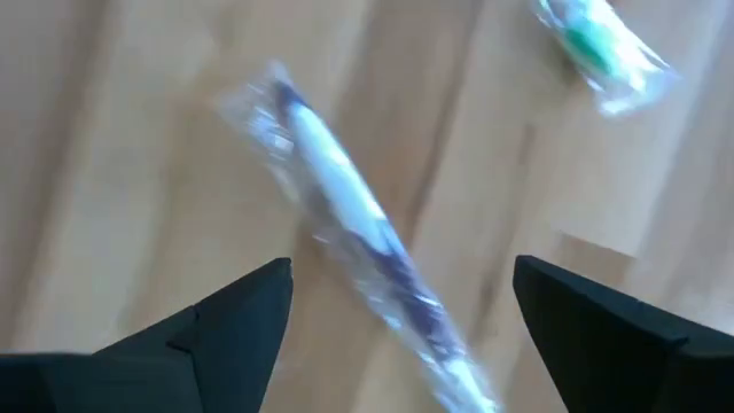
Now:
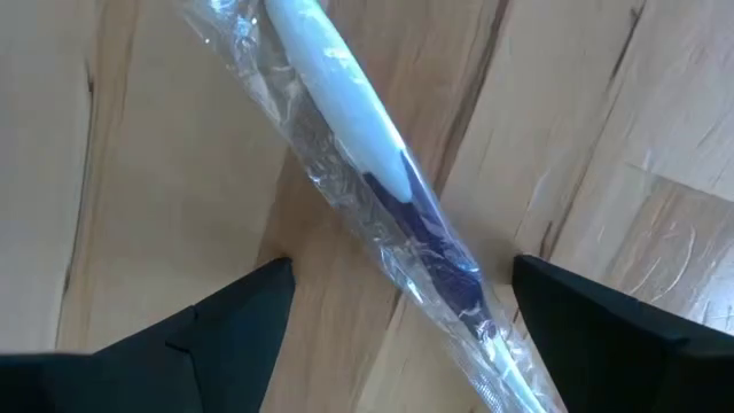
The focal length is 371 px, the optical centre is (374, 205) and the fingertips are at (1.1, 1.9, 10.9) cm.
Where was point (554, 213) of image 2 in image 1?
[496, 263]
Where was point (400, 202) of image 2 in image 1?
[381, 254]
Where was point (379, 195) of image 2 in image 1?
[366, 249]
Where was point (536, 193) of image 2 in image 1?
[479, 249]
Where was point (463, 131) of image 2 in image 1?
[423, 203]
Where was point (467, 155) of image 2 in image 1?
[429, 225]
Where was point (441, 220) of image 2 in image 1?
[411, 267]
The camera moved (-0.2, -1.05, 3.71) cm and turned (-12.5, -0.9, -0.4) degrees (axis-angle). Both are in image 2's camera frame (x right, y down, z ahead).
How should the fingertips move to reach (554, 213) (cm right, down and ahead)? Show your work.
In image 1: (496, 263)
Lens distortion: small
Corrected for the turn = (496, 263) rotated by (12.5, 0.9, 0.4) degrees = (501, 183)
Shift in x = 501 − 554 = -53 px
Pixels from centre = 501 − 374 = 127 px
Depth = (focal length × move right − pixels from centre × move ahead) ÷ shift = (371 × (-0.2) − 127 × 3.71) ÷ (-53) = (-74.2 − 471.17) ÷ (-53) = -545.37 ÷ (-53) = 10.3 cm
Right of the camera = (x − centre x) × depth ÷ focal length = (554 − 374) × 10.3 ÷ 371 = 5.0 cm
Down from the camera = (y − centre y) × depth ÷ focal length = (213 − 205) × 10.3 ÷ 371 = 0.2 cm
Offset = (right, down, depth) − fingertips = (5.0, 0.2, 10.3) − (1.1, 1.9, 10.9) = (3.9, -1.7, -0.6) cm
Between the fingers? maybe
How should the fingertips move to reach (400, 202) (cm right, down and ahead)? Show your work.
In image 1: (381, 254)
Lens distortion: small
Corrected for the turn = (381, 254) rotated by (12.5, 0.9, 0.4) degrees = (387, 173)
Shift in y = 173 − 202 = -29 px
Pixels from centre = 173 − 205 = -32 px
Depth = (focal length × move down − pixels from centre × move ahead) ÷ shift = (371 × (-1.05) − (-32) × 3.71) ÷ (-29) = (-389.55 − (-118.72)) ÷ (-29) = -270.83 ÷ (-29) = 9.3 cm
Right of the camera = (x − centre x) × depth ÷ focal length = (400 − 374) × 9.3 ÷ 371 = 0.7 cm
Down from the camera = (y − centre y) × depth ÷ focal length = (202 − 205) × 9.3 ÷ 371 = -0.1 cm
Offset = (right, down, depth) − fingertips = (0.7, -0.1, 9.3) − (1.1, 1.9, 10.9) = (-0.4, -2.0, -1.6) cm
Between the fingers? no
